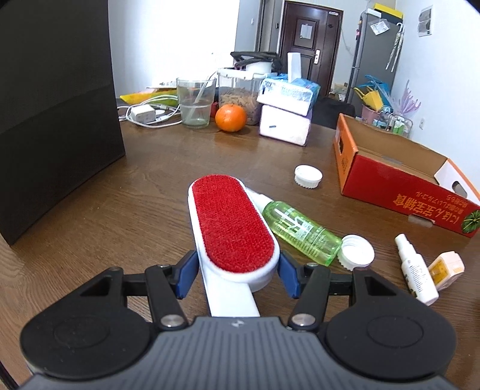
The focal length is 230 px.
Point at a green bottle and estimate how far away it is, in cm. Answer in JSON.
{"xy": [319, 244], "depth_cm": 19.8}
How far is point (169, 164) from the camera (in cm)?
33.7
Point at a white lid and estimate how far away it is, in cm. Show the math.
Position in the image: (309, 176)
Edges: (294, 171), (319, 181)
Span in pixels = √((319 − 294)² + (181 − 171)²) = 27 px
Actual span ≈ 4.0 cm
Depth = focal length × actual span ÷ span in pixels = 230 × 4.0 ÷ 27 = 34.1 cm
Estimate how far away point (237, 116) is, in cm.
42.8
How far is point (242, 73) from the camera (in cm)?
42.1
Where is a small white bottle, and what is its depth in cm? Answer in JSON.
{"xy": [420, 283], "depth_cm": 16.4}
